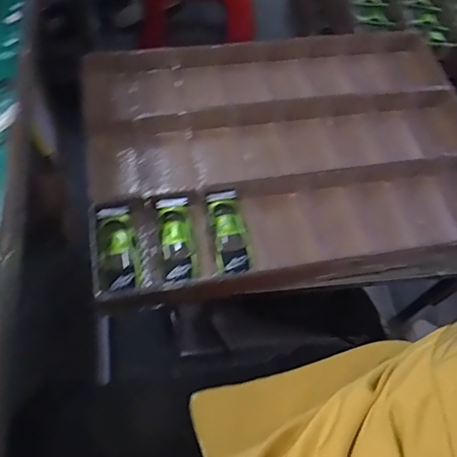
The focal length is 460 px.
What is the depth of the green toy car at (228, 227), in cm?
68.5
